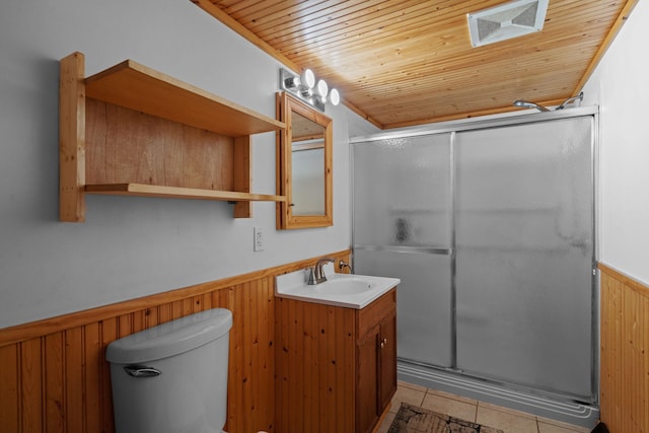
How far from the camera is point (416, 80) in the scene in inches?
93.5

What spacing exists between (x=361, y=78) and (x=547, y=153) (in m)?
1.32

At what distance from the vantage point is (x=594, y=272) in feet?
6.57

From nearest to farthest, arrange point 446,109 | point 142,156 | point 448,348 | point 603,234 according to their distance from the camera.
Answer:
point 142,156, point 603,234, point 448,348, point 446,109

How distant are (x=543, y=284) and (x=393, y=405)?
1263mm

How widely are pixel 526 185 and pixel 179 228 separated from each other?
2116 millimetres

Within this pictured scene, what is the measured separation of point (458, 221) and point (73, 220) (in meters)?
2.23

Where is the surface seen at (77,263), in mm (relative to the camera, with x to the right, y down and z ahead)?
(-773, 146, 1031)

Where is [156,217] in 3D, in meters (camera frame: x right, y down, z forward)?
(-0.64, 0.00, 1.26)

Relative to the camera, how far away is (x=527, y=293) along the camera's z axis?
2.18 meters

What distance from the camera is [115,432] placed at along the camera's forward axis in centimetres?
110

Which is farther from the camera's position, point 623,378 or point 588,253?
point 588,253

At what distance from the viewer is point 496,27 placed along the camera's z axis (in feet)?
5.45

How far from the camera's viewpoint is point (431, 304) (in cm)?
249

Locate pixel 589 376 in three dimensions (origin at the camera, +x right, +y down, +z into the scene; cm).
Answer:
(165, 100, 205)

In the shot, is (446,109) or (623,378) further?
(446,109)

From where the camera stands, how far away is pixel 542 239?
2137mm

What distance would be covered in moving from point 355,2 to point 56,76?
3.93 ft

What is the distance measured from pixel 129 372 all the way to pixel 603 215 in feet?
7.99

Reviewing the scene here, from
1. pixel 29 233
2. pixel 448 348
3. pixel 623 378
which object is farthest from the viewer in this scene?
pixel 448 348

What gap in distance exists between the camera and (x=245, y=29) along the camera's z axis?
1.66 metres

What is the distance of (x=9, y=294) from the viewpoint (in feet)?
2.93
